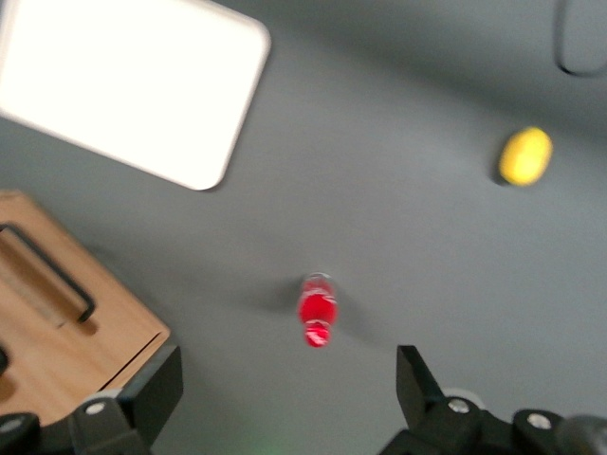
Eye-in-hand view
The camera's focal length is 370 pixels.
point (136,150) camera distance: 0.575 m
proximity winner the blurred tray at (124,85) vs the cabinet at (66,332): The cabinet
point (15,92) depth: 0.561 m
point (69,284) depth (from camera): 0.476 m
estimated depth of point (158,249): 0.602 m
point (578,432) distance from lens: 0.085 m
viewer distance to point (117,71): 0.556 m
